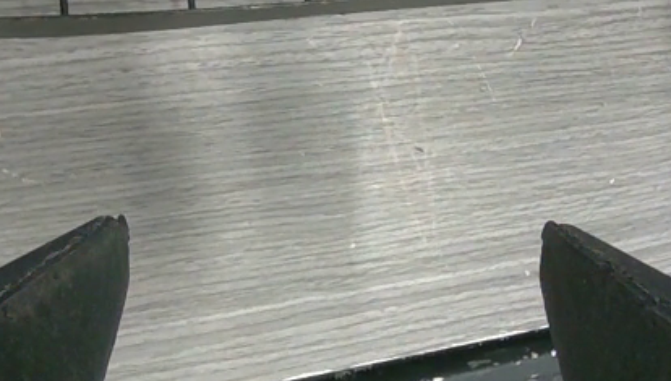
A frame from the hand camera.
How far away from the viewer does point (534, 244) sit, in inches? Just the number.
11.1
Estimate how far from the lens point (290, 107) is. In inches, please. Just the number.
9.6
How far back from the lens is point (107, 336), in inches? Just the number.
5.5
